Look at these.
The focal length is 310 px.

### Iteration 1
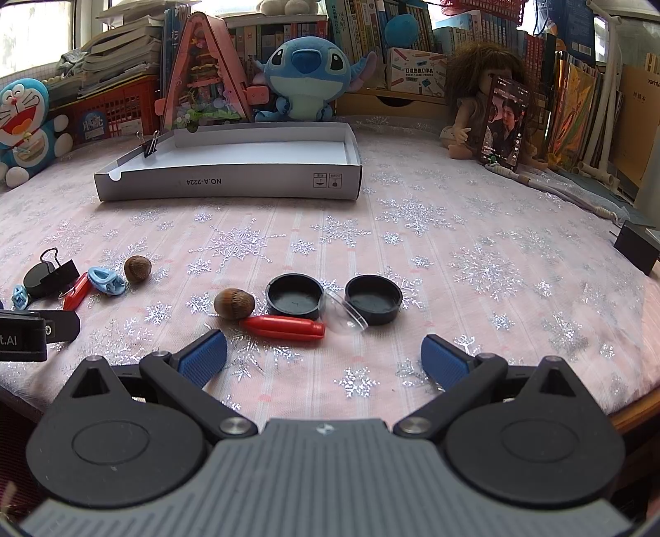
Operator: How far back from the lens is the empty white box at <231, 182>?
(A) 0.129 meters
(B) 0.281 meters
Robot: (B) 0.281 meters
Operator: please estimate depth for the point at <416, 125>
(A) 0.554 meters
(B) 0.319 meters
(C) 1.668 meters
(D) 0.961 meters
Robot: (A) 0.554 meters
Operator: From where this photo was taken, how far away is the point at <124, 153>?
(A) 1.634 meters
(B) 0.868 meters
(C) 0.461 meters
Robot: (C) 0.461 meters

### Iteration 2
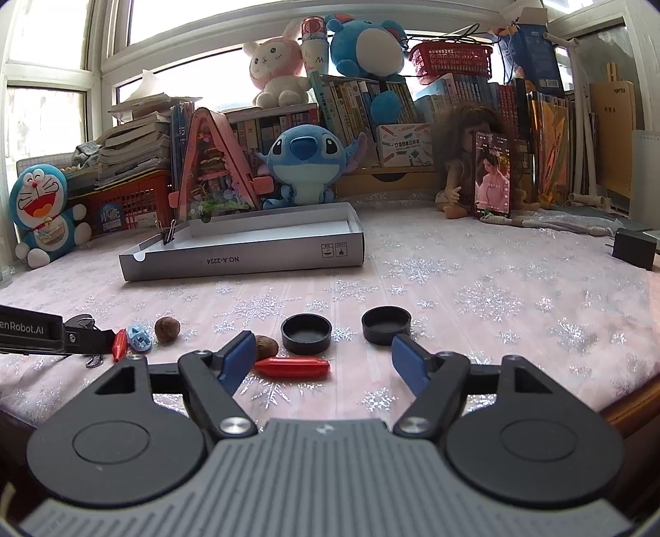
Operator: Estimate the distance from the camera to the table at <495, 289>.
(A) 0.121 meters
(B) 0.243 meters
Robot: (B) 0.243 meters

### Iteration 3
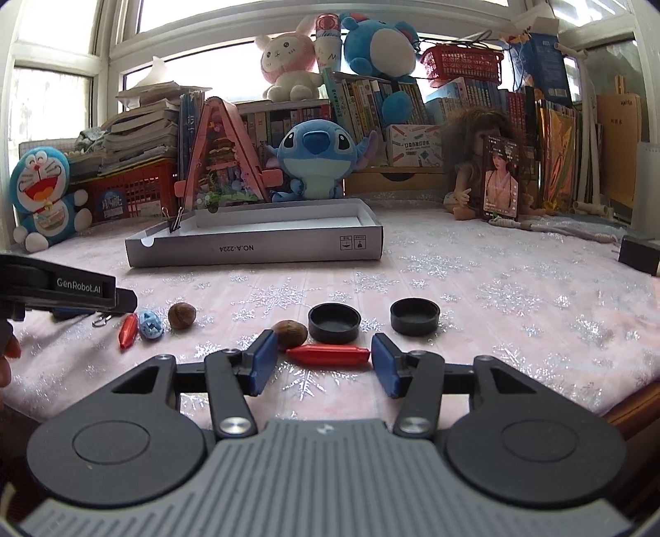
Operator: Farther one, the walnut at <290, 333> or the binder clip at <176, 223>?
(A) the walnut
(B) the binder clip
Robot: (B) the binder clip
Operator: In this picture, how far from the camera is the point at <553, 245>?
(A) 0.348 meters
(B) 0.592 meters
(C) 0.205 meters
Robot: (A) 0.348 meters
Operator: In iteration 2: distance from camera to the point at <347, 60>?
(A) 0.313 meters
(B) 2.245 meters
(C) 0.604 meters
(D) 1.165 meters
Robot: (C) 0.604 meters
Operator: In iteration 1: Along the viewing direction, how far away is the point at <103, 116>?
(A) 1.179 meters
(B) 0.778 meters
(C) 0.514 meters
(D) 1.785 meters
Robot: (C) 0.514 meters

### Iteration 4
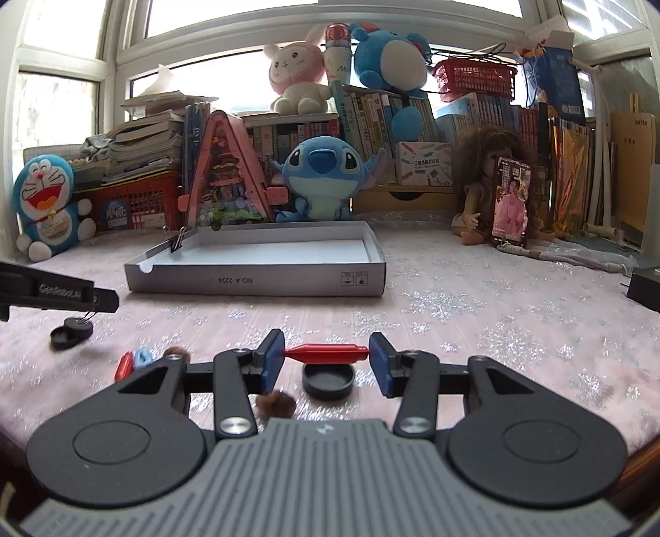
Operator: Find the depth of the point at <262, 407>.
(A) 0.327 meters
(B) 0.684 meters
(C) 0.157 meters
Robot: (C) 0.157 meters
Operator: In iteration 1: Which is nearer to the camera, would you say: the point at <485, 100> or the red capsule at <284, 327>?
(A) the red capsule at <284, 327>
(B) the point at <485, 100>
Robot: (A) the red capsule at <284, 327>
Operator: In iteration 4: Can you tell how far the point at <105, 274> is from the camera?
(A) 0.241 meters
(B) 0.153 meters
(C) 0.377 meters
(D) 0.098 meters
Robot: (C) 0.377 meters

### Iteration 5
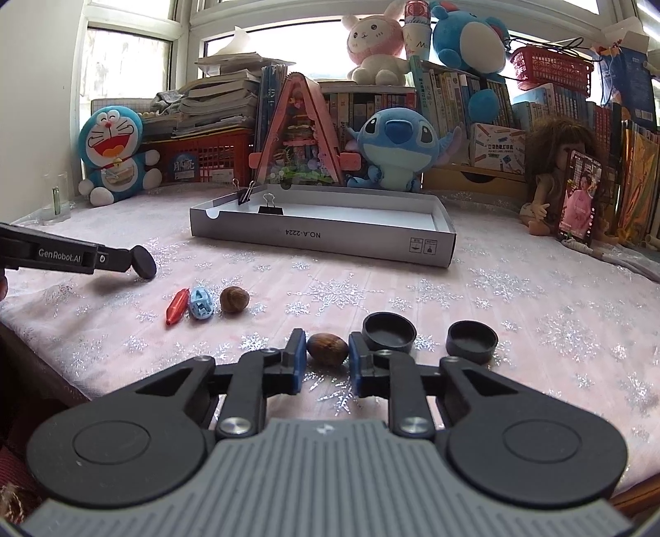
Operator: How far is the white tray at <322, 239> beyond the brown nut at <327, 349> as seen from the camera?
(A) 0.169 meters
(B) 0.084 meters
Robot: (A) 0.169 meters
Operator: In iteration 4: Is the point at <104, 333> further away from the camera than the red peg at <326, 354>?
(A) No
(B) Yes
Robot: (B) Yes
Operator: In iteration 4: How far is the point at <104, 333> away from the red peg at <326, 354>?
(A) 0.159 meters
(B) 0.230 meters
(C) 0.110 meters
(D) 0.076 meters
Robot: (B) 0.230 meters

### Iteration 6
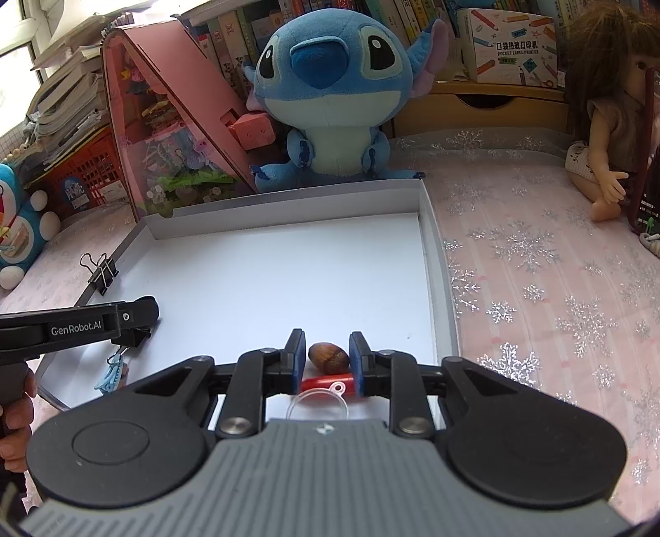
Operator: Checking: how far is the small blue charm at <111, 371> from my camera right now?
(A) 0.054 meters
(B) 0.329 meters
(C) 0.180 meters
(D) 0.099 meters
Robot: (C) 0.180 meters
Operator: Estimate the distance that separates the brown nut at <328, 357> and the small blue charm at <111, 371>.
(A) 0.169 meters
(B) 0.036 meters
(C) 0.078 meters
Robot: (A) 0.169 meters
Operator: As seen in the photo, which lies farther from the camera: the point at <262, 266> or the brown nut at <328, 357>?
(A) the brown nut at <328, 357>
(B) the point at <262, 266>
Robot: (B) the point at <262, 266>
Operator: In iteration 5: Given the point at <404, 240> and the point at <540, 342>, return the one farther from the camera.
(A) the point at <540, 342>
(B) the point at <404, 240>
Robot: (B) the point at <404, 240>
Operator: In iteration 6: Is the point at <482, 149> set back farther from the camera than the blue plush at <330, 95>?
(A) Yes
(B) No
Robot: (A) Yes
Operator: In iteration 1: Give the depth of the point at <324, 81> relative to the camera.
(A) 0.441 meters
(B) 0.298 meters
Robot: (A) 0.441 meters
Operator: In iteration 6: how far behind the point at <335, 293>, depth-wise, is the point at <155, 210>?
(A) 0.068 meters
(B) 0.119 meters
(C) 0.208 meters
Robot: (B) 0.119 meters
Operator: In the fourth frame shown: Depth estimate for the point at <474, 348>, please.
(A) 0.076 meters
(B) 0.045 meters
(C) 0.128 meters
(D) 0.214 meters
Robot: (D) 0.214 meters
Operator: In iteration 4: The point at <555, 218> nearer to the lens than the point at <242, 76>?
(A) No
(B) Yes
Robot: (B) Yes
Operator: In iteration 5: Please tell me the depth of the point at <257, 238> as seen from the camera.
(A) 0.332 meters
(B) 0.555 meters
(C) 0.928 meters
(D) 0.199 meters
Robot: (A) 0.332 meters
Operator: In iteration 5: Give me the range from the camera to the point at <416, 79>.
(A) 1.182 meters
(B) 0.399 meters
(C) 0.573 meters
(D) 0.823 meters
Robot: (C) 0.573 meters
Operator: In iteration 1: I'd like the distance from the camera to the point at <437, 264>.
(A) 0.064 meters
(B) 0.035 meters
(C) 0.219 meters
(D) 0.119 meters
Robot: (C) 0.219 meters
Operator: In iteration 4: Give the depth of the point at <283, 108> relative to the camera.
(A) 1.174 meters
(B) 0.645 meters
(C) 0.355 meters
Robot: (B) 0.645 meters
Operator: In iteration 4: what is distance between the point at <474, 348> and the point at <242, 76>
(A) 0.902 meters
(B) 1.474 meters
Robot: (A) 0.902 meters
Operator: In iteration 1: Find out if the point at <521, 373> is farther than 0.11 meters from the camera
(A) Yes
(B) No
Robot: (B) No
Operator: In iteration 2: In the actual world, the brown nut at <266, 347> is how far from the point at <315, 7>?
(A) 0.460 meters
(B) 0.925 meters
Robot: (B) 0.925 meters
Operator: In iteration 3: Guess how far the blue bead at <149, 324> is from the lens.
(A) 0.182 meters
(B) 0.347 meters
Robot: (A) 0.182 meters
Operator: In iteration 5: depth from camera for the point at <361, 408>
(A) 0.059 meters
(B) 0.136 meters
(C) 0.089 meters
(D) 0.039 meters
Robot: (B) 0.136 meters
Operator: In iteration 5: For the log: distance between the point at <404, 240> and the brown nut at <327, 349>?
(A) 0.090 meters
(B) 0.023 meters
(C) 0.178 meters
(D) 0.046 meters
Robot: (C) 0.178 meters
